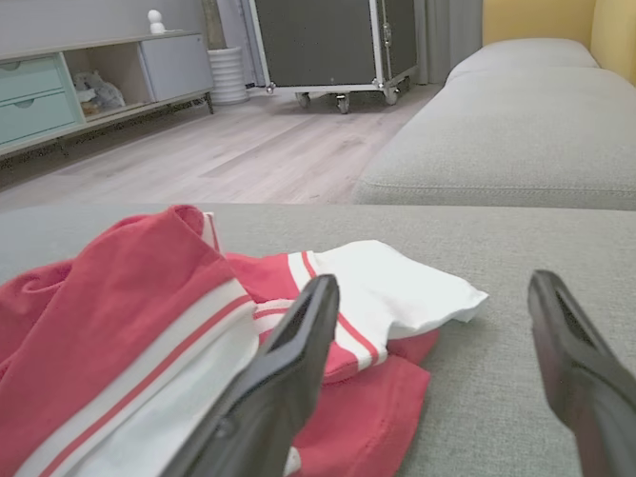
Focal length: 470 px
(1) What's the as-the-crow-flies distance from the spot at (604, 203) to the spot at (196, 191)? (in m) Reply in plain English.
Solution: Somewhere around 1.52 m.
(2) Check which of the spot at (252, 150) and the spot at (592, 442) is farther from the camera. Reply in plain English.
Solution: It would be the spot at (252, 150).
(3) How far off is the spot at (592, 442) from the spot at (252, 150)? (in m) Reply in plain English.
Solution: Best guess: 2.27 m.
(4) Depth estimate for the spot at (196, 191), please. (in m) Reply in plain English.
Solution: It's roughly 1.84 m from the lens.
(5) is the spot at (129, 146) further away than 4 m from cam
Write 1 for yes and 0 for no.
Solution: 0
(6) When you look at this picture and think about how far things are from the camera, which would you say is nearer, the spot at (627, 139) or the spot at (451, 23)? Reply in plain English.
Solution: Should be the spot at (627, 139).
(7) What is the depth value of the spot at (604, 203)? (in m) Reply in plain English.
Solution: The depth is 0.54 m.
